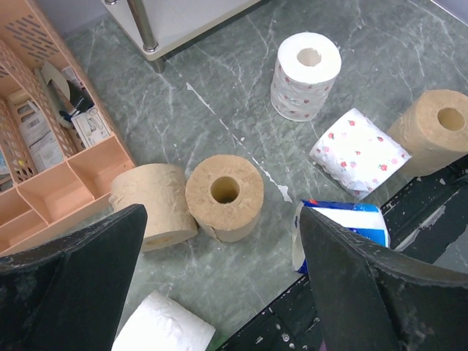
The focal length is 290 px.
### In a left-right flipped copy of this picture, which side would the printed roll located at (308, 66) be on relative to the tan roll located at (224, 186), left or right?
left

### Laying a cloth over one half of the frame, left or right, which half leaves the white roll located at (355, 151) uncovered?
left

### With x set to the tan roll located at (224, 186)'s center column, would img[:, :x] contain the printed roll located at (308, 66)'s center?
no

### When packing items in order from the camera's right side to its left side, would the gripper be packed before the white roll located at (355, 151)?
no

